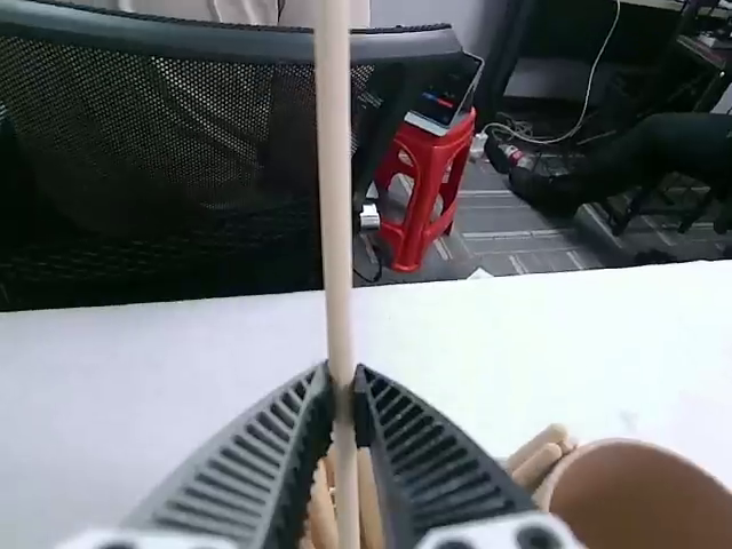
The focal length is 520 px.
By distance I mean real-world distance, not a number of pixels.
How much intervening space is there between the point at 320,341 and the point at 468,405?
0.408 ft

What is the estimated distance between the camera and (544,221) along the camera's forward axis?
74.08 inches

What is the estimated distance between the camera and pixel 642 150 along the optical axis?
1.551 m

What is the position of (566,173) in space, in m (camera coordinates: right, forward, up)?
(0.772, 2.001, 0.398)

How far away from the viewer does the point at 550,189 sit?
1.878 meters

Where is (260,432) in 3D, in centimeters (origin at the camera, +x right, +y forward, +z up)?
(-2.1, 10.0, -3.0)

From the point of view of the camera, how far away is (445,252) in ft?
5.419

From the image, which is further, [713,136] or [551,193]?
[551,193]

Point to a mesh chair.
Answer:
[173, 150]

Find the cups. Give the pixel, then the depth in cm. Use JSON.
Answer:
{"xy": [641, 495], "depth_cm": 19.1}

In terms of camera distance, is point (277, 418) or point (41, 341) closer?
point (277, 418)

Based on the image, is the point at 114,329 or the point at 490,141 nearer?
the point at 114,329

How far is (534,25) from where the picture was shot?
6.179ft

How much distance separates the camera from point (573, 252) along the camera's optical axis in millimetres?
1781

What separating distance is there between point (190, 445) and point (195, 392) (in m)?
0.039

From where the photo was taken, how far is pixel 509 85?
86.00 inches

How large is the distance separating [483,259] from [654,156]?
0.575 metres

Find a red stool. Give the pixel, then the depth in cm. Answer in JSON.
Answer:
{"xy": [426, 184], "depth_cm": 138.0}

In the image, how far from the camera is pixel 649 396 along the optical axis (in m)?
0.434

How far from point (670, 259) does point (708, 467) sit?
1.688 m
